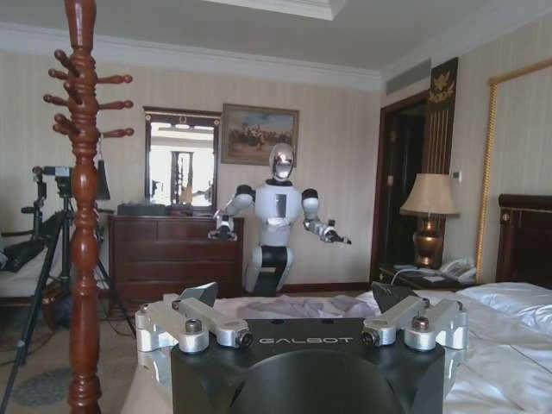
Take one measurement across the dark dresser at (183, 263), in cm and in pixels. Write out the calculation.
Actual size ≈ 114.3 cm
Edges: (109, 263), (241, 263)
Size in pixels = 241 - 109 = 132 px
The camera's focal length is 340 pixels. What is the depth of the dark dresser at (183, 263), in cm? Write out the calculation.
Distance = focal length × actual size / size in pixels = 340 × 114.3 / 132 = 294.4 cm
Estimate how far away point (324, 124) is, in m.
3.754
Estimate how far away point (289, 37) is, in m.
3.036
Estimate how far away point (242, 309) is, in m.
1.446
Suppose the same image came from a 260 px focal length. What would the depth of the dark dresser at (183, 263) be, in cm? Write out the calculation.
Distance = focal length × actual size / size in pixels = 260 × 114.3 / 132 = 225.1 cm
